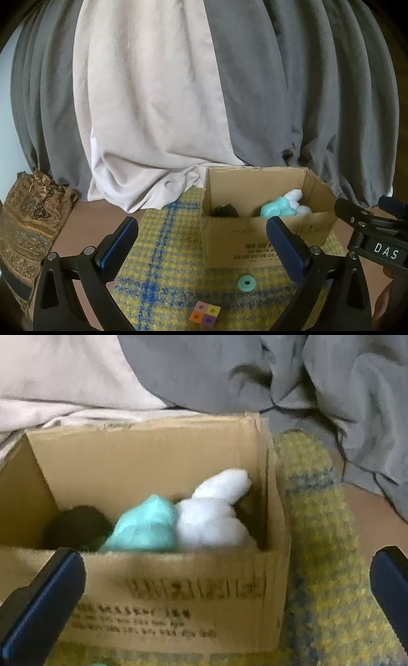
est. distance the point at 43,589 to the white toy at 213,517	0.200 meters.
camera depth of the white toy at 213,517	0.279 meters.
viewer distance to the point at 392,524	0.374 meters.
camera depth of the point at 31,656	0.075 meters.
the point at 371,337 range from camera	0.324 meters.
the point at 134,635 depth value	0.263 meters.
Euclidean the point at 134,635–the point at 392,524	0.312 meters.
